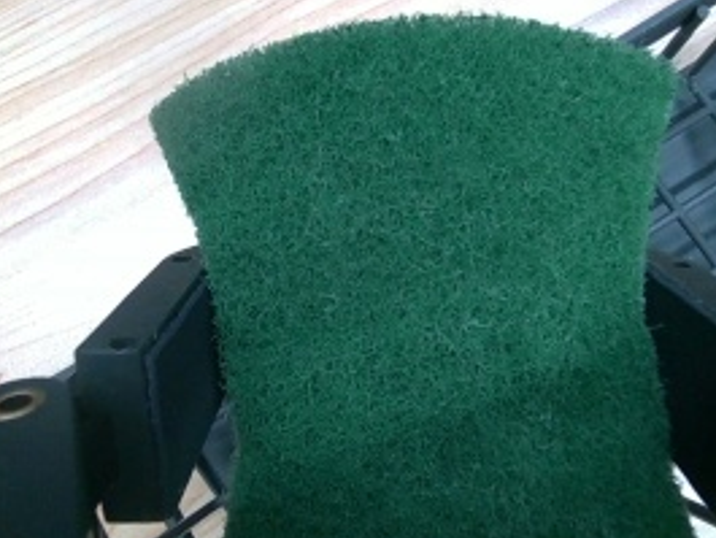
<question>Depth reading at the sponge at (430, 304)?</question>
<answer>about 0.068m</answer>
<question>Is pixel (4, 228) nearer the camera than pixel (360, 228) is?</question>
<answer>no</answer>
